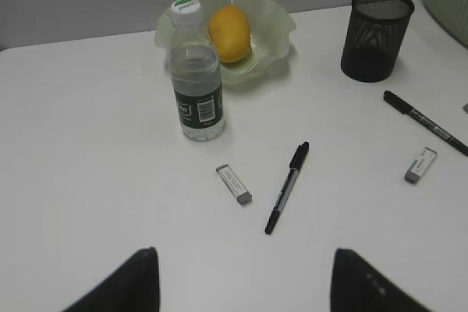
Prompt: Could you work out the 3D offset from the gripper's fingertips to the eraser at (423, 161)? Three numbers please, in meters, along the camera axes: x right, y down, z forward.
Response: 0.220, -0.045, 0.336

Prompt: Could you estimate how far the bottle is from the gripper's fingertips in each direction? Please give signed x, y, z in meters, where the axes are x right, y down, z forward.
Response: -0.048, -0.150, 0.303

